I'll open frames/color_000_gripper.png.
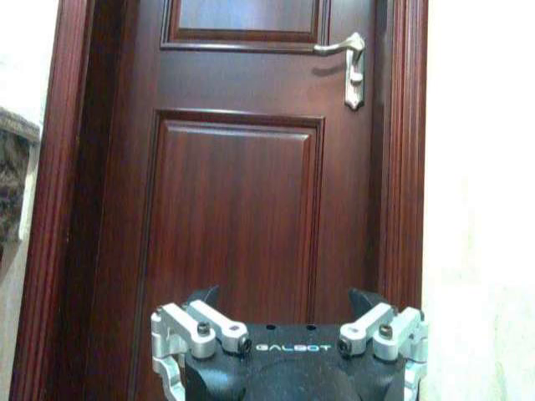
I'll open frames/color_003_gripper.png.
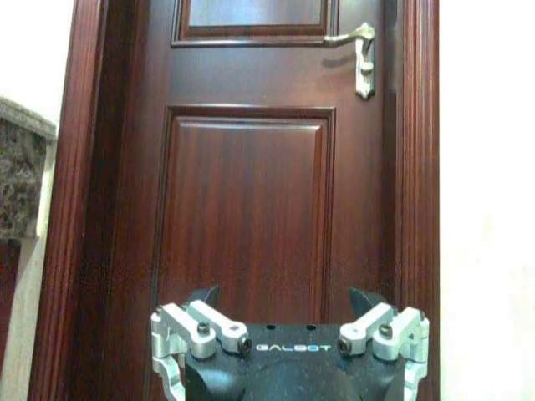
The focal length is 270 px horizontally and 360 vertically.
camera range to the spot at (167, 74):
29 in
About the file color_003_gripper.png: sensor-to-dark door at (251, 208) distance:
26 in
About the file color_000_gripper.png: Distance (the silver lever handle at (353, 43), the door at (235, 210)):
16 in
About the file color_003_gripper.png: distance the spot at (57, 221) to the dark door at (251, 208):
17 in
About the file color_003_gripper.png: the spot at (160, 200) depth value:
27 in
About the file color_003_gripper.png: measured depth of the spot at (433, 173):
20 in
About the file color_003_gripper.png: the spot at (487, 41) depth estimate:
22 in
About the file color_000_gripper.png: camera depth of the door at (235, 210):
26 in
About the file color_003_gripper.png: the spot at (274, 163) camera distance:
27 in
